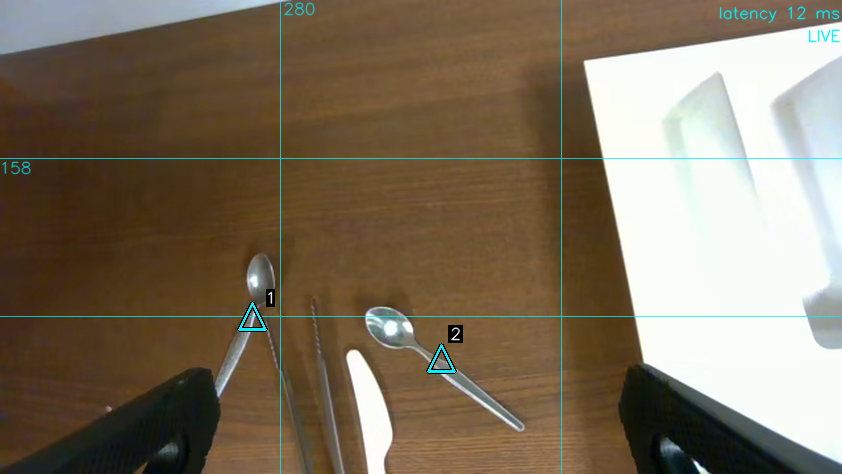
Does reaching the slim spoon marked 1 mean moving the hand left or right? Left
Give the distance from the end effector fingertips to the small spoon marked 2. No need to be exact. About 238 mm
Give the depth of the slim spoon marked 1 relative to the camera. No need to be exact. About 359 mm
